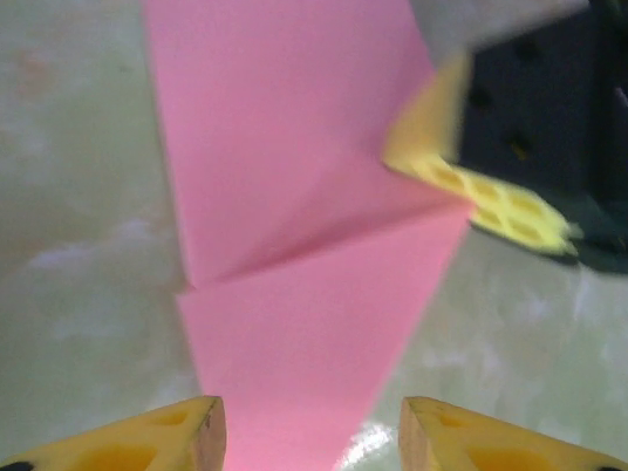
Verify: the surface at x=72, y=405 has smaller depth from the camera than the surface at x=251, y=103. Yes.
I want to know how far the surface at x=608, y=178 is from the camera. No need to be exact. Approx. 11 cm.
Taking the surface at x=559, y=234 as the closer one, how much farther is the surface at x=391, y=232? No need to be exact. Approx. 3 cm.
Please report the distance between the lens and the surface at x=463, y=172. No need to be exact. Approx. 13 cm.
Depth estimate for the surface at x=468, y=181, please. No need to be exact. Approx. 13 cm.
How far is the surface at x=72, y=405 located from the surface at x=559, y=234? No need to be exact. Approx. 15 cm.
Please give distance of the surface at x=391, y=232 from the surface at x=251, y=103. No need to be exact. Approx. 7 cm.
